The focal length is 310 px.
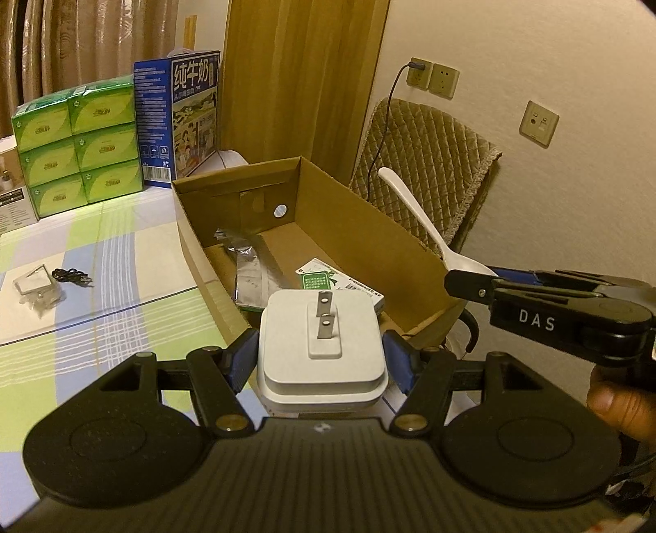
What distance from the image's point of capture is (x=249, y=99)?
70.9 centimetres

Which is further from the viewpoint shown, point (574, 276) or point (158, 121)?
point (158, 121)

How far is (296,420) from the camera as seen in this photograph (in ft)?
0.202

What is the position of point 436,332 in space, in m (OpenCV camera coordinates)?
(0.112, 0.072, 0.282)

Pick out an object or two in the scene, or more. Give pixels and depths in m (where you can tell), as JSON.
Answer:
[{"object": "open cardboard box", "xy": [349, 197], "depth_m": 0.412}, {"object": "tall blue carton", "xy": [180, 119], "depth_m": 0.529}, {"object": "small clear plastic case", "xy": [35, 287]}, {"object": "black coiled cord", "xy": [71, 276]}, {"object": "worktop", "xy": [102, 262], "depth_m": 0.406}]

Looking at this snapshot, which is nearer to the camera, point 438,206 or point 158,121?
point 158,121

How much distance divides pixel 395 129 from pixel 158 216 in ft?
2.221

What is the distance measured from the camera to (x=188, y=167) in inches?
24.84

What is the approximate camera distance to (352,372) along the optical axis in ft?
0.393

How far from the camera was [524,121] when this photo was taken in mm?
554

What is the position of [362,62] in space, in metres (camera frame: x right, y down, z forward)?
(0.126, -0.626, 0.819)

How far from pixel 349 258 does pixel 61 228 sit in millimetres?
561

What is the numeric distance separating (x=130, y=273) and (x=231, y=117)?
50.3cm

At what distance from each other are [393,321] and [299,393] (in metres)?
0.312

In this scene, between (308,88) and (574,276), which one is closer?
(574,276)

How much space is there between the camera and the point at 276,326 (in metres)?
0.136

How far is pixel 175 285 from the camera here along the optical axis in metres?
0.404

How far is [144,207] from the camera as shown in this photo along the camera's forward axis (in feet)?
1.740
